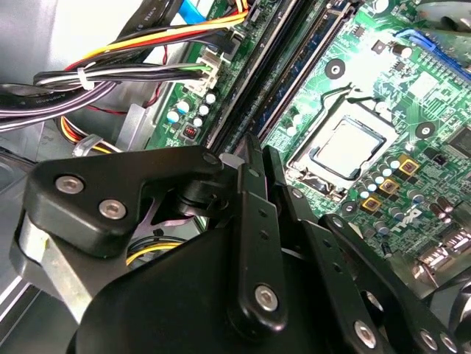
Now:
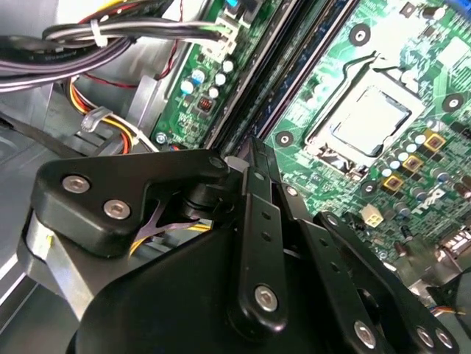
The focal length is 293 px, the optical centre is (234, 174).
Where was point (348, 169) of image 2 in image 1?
[328, 191]
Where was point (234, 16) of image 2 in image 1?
[215, 53]
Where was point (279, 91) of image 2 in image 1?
[259, 121]
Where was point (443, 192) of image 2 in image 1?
[420, 212]
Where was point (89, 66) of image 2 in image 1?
[76, 105]
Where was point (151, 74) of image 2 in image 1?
[140, 102]
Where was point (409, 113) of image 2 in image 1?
[384, 140]
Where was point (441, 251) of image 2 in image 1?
[420, 267]
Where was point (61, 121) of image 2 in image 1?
[54, 148]
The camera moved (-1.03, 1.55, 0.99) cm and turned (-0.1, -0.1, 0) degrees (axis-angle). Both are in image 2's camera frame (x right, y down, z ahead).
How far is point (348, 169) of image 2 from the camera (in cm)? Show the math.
Same point in image 1: (328, 191)
Lens distortion: small
With the camera's turn undone = (328, 191) rotated by (0.1, 0.1, 0) degrees = (329, 190)
Parallax in y = 190 - 169 = 21 px
Pixels from centre = 190 - 174 = 16 px
Depth = (focal length * move down - pixels from centre * move ahead) / parallax = (293 * 1.55 - 16 * 0.99) / 21 = (454.15 - 15.84) / 21 = 438.31 / 21 = 20.9 cm
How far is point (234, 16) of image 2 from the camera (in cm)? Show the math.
Same point in image 1: (215, 53)
Lens distortion: small
With the camera's turn undone = (215, 53) rotated by (0.1, 0.1, 0) degrees = (215, 52)
Parallax in y = 52 - 16 = 36 px
Pixels from centre = 52 - 174 = -122 px
Depth = (focal length * move down - pixels from centre * move ahead) / parallax = (293 * 1.55 - (-122) * 0.99) / 36 = (454.15 - (-120.78)) / 36 = 574.93 / 36 = 16.0 cm
